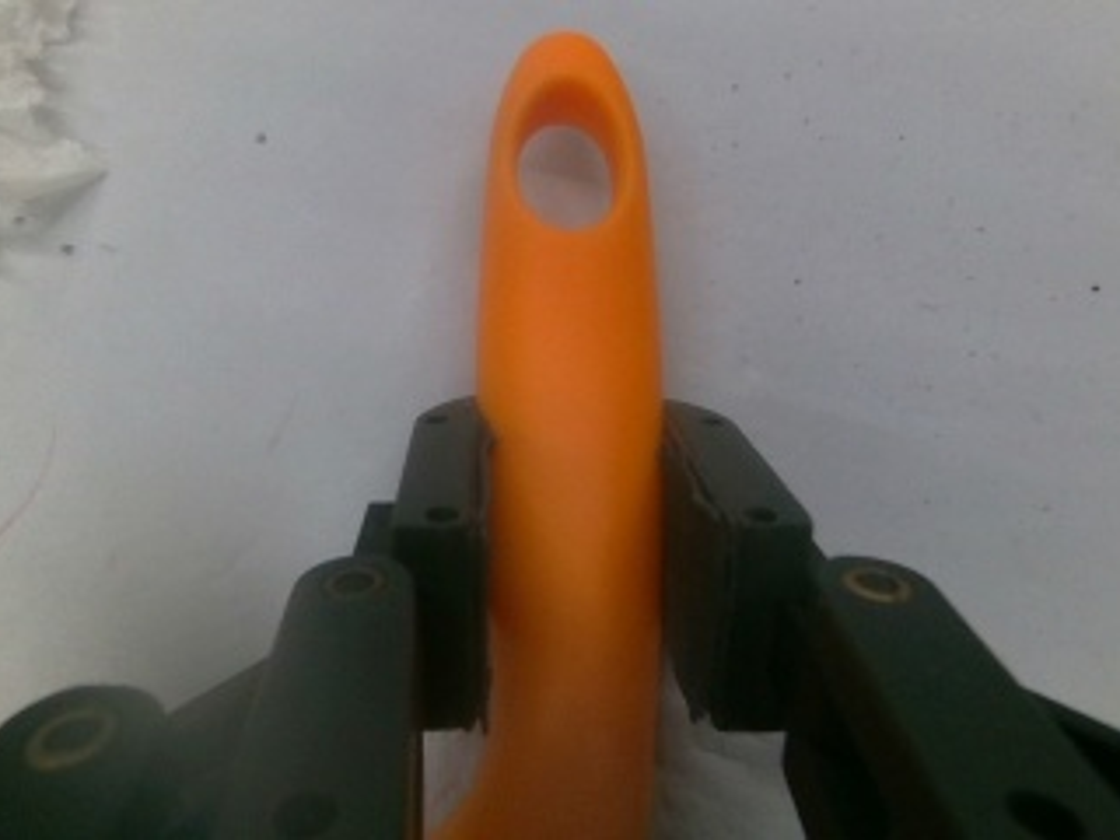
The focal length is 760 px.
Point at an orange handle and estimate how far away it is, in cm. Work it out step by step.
Location: (568, 334)
Edge pixels: (493, 435), (657, 448)
Size in pixels = sqrt((657 - 493)**2 + (448 - 435)**2) = 165 px
True size ~ 1.8 cm
Distance from the camera = focal length * true size / size in pixels = 760 * 1.8 / 165 = 8.3 cm
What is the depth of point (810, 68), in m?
0.133
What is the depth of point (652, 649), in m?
0.078
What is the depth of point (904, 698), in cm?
5.2
